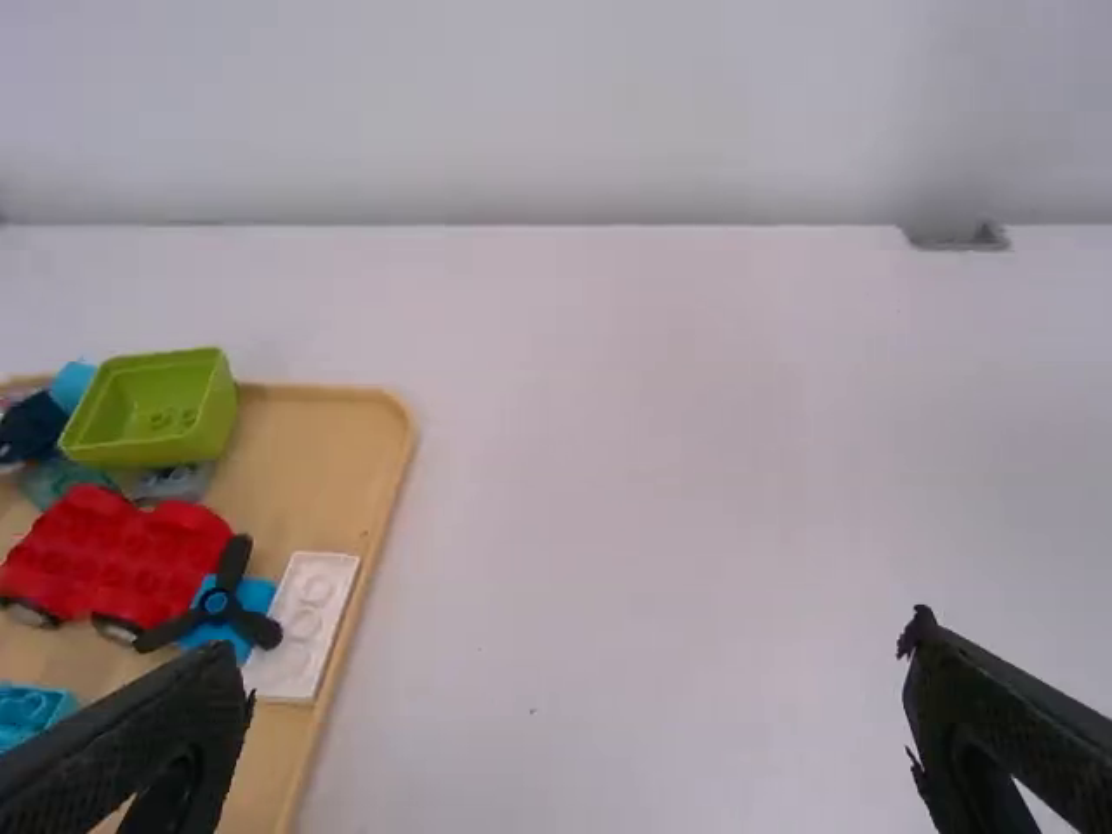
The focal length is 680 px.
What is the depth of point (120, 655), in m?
0.292
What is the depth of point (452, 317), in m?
0.436
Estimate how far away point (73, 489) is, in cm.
31.4
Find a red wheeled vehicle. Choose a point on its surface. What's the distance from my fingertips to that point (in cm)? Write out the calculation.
Where the fingertips would meet: pixel (574, 670), depth: about 9.5 cm
Red wheeled vehicle: pixel (113, 563), depth: about 29.6 cm
Ahead = object depth - fingertip depth = 29.6 - 9.5 = 20.1 cm
Right of the fingertips: about -20.2 cm
Down from the fingertips: about 2.7 cm
Straight-line distance = sqrt(ahead^2 + right^2 + down^2) = sqrt(20.1^2 + (-20.2)^2 + 2.7^2) = 28.6 cm
